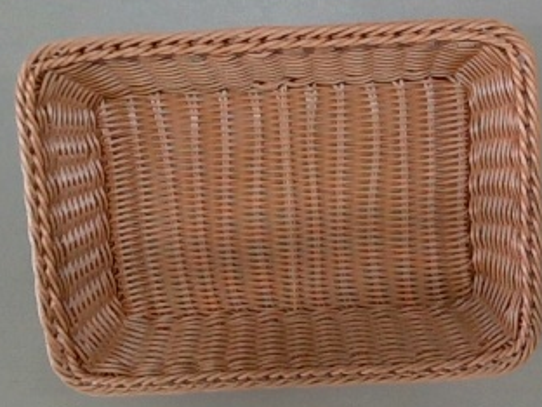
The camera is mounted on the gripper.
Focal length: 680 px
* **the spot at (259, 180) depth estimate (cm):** 50.6
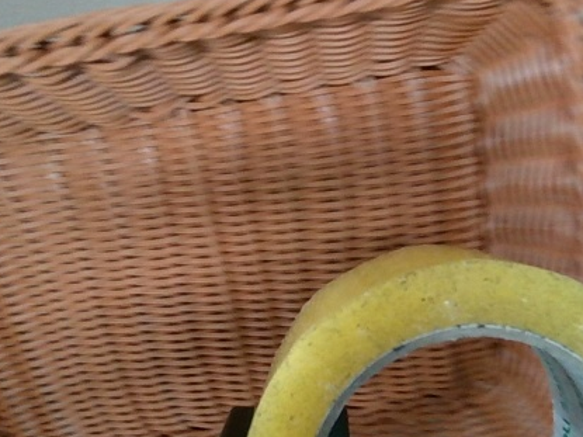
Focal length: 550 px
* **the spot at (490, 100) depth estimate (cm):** 24.7
